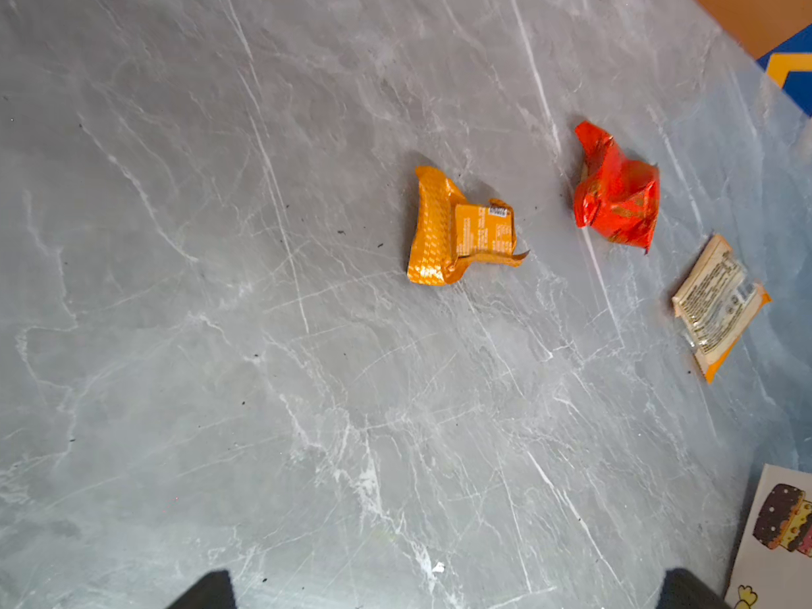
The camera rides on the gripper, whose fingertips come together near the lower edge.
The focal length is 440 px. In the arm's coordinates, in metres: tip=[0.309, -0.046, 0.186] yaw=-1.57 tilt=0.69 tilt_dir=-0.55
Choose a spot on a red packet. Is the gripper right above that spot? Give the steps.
Red packet: pixel (620, 188)
Where the gripper would land: (321, 472)
Gap right in the picture ~ 0.200 m
Gap up in the picture ~ 0.179 m
Picture right, in the arm's axes = (cos(yaw), sin(yaw)) = (cos(-1.57), sin(-1.57)) = (0.001, -1.000)
Picture up, in the arm's axes = (-sin(yaw), cos(yaw)) = (1.000, 0.001)
Move = gap right * picture right + gap up * picture up = 0.200 * (0.001, -1.000) + 0.179 * (1.000, 0.001) = (0.179, -0.200) m
Target = tip + move = (0.309, -0.046) + (0.179, -0.200) = (0.488, -0.246) m
Distance to move = sqrt(0.179**2 + (-0.200)**2) = 0.268 m
Lined up (within 0.02 m)? 0.268 >= 0.02, so no
